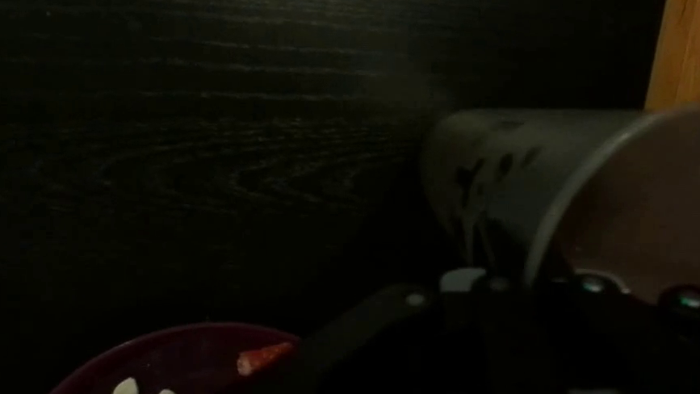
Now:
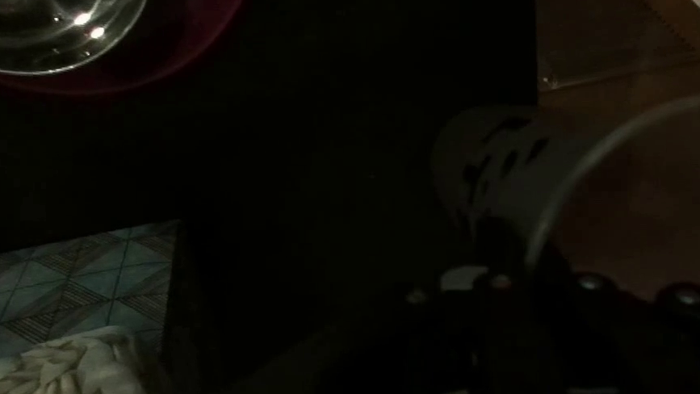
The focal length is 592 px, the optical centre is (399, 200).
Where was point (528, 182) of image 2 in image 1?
moved
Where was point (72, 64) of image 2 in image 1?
out of view
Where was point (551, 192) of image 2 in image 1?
moved
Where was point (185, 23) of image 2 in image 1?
out of view
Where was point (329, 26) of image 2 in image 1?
out of view
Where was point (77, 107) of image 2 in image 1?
out of view
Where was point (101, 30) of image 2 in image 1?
out of view
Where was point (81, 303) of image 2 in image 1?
out of view
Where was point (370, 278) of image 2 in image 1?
out of view
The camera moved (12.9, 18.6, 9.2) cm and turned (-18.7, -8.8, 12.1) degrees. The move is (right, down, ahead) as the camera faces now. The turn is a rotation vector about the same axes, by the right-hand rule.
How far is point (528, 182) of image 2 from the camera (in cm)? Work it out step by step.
Same point in image 1: it moved, so can't triangulate
Depth: about 16.3 cm
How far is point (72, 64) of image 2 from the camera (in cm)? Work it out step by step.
Same point in image 1: out of view, so can't triangulate
Depth: about 24.8 cm
